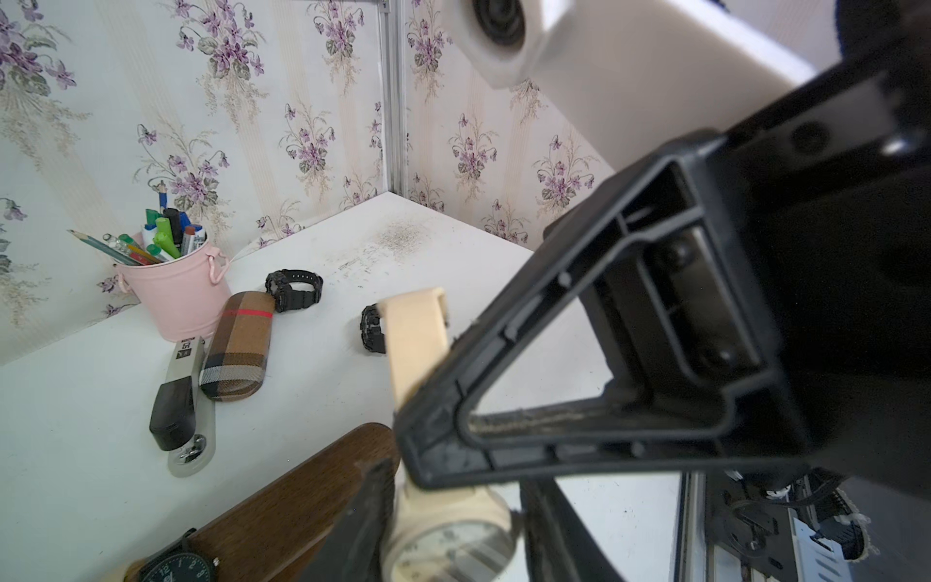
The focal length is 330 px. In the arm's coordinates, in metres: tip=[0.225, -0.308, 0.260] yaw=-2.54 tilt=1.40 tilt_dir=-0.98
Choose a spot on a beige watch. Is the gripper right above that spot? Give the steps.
Beige watch: pixel (451, 536)
Where the gripper would land: (460, 471)
Offset right in the picture ≈ -0.003 m
Offset up in the picture ≈ -0.019 m
Picture right, in the arm's axes = (cos(yaw), sin(yaw)) = (cos(-2.54), sin(-2.54)) = (-0.824, -0.566)
Picture up, in the arm's axes = (-sin(yaw), cos(yaw)) = (0.566, -0.824)
Move = offset right * picture right + offset up * picture up = -0.003 * (-0.824, -0.566) + (-0.019) * (0.566, -0.824) = (-0.008, 0.017) m
Target = tip + move = (0.225, -0.308) + (-0.008, 0.017) = (0.217, -0.291) m
Distance to move = sqrt((-0.008)^2 + 0.017^2) = 0.019 m
Lined up (within 0.02 m)? 0.019 < 0.02, so yes
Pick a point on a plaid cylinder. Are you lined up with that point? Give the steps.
Plaid cylinder: pixel (234, 366)
Where the gripper would land: (460, 471)
Offset right in the picture ≈ -0.242 m
Offset up in the picture ≈ 0.199 m
Picture right, in the arm's axes = (cos(yaw), sin(yaw)) = (cos(-2.54), sin(-2.54)) = (-0.824, -0.566)
Picture up, in the arm's axes = (-sin(yaw), cos(yaw)) = (0.566, -0.824)
Move = offset right * picture right + offset up * picture up = -0.242 * (-0.824, -0.566) + 0.199 * (0.566, -0.824) = (0.312, -0.027) m
Target = tip + move = (0.225, -0.308) + (0.312, -0.027) = (0.537, -0.335) m
Distance to move = sqrt(0.312^2 + (-0.027)^2) = 0.313 m
Lined up (within 0.02 m)? 0.313 >= 0.02, so no
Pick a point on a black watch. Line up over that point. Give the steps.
Black watch: pixel (289, 298)
Where the gripper would land: (460, 471)
Offset right in the picture ≈ -0.228 m
Offset up in the picture ≈ 0.316 m
Picture right, in the arm's axes = (cos(yaw), sin(yaw)) = (cos(-2.54), sin(-2.54)) = (-0.824, -0.566)
Picture up, in the arm's axes = (-sin(yaw), cos(yaw)) = (0.566, -0.824)
Move = offset right * picture right + offset up * picture up = -0.228 * (-0.824, -0.566) + 0.316 * (0.566, -0.824) = (0.367, -0.131) m
Target = tip + move = (0.225, -0.308) + (0.367, -0.131) = (0.592, -0.439) m
Distance to move = sqrt(0.367^2 + (-0.131)^2) = 0.390 m
Lined up to begin with (within 0.02 m)? 0.390 >= 0.02, so no
